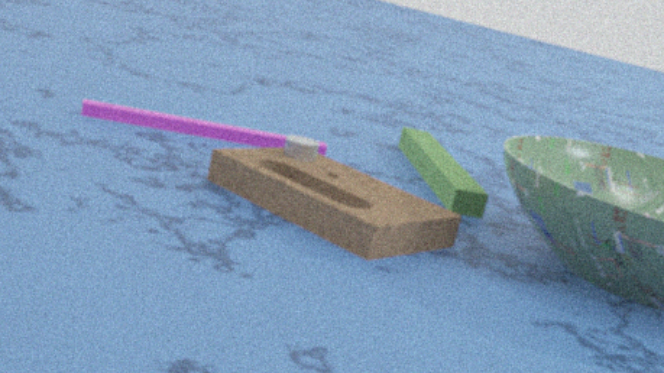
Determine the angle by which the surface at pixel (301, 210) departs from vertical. roughly 0°
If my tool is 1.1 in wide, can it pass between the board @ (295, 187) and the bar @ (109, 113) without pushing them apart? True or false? true
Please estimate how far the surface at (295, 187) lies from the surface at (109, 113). roughly 5.4 in
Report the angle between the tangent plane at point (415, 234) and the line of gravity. roughly 0°
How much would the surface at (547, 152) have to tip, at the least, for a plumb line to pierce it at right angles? roughly 66°
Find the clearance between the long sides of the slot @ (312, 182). roughly 0.7 in
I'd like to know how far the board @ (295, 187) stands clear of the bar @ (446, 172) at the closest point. roughly 1.7 in
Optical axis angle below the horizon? roughly 14°
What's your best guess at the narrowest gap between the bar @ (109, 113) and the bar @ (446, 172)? roughly 2.1 in
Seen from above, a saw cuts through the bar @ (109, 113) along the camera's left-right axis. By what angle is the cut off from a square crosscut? roughly 77°
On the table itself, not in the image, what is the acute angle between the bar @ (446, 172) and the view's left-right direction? roughly 83°
